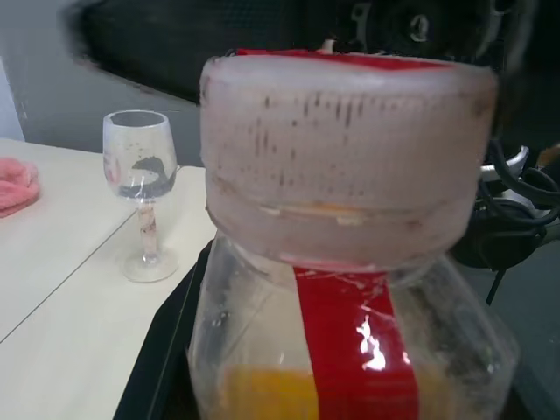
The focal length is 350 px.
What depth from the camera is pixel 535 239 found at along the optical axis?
0.277 m

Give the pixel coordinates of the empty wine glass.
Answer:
(142, 187)

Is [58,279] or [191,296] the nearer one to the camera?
[191,296]

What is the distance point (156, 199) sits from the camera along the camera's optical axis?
1.143ft

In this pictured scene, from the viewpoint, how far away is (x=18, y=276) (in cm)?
36.6

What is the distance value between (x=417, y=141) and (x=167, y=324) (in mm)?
56

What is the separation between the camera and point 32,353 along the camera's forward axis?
0.288m

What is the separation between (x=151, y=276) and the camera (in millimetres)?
377

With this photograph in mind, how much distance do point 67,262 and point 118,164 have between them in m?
0.156

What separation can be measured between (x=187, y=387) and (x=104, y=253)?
39.7 cm

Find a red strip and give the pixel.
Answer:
(354, 346)

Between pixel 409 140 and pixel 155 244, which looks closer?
pixel 409 140

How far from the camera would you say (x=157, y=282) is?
372 mm

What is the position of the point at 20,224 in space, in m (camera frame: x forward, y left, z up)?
(0.449, 0.341, -0.017)

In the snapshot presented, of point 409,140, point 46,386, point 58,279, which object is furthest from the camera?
point 58,279

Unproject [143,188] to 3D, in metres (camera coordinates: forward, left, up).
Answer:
(0.334, 0.132, 0.022)

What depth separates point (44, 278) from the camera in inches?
14.35

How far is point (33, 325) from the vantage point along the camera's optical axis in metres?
0.311
